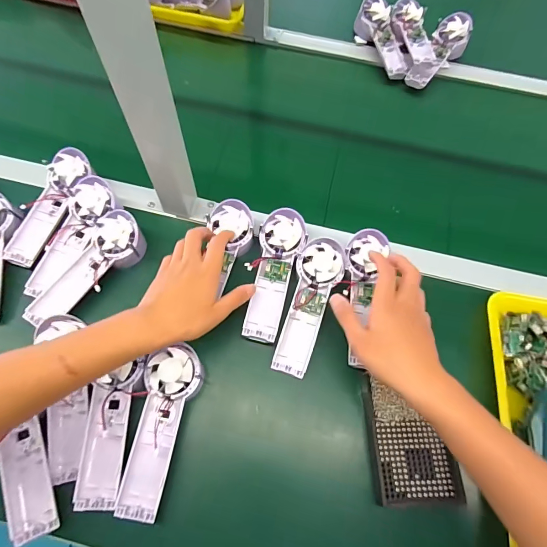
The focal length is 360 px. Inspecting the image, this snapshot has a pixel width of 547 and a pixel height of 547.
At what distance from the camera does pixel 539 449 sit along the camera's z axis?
1.217 ft

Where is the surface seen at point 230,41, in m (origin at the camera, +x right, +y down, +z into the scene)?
(-0.087, -0.473, 0.732)

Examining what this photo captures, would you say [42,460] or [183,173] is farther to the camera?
[183,173]

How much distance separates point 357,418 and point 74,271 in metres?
0.40

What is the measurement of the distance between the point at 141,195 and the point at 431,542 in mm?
557

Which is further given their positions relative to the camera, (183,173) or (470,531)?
(183,173)

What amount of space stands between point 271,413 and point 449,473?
0.20 metres

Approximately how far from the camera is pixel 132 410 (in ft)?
1.28

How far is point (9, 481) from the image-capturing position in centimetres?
36.9

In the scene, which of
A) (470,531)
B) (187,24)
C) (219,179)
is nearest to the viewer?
(470,531)

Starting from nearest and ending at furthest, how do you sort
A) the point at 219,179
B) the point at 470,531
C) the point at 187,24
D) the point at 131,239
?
1. the point at 470,531
2. the point at 131,239
3. the point at 187,24
4. the point at 219,179

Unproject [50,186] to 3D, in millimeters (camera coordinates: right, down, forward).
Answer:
(-317, -124, 509)

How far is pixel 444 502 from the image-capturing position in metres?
0.38

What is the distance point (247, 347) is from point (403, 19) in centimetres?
68.2

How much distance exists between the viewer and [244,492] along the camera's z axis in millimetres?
392

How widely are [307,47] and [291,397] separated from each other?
0.67m

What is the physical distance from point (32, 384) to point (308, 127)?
2.756 feet

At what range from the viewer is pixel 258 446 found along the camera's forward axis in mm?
411

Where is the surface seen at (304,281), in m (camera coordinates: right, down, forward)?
(0.040, 0.010, 0.471)

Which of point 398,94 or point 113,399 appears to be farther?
point 398,94

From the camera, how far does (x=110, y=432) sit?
1.274 ft

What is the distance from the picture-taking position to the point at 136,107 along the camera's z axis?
0.38m

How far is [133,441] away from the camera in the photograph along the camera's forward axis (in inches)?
14.97
